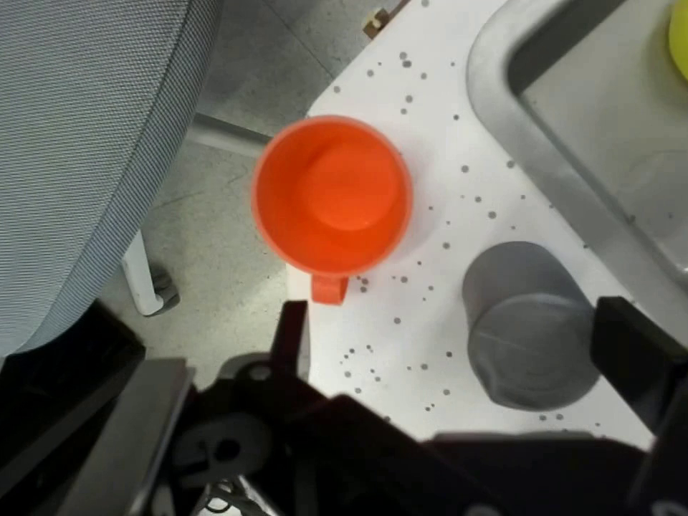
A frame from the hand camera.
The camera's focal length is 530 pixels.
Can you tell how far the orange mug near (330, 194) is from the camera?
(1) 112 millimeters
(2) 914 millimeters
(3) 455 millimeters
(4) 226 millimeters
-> (4) 226 millimeters
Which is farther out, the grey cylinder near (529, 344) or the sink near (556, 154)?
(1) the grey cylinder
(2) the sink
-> (2) the sink
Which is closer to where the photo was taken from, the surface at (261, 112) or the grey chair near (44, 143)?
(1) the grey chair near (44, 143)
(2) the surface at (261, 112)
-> (1) the grey chair near (44, 143)
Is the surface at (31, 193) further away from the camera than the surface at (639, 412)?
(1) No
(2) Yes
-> (2) Yes
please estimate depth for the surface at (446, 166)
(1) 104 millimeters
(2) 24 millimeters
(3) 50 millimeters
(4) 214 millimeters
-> (4) 214 millimeters
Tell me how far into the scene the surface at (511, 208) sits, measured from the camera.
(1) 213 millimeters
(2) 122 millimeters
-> (1) 213 millimeters
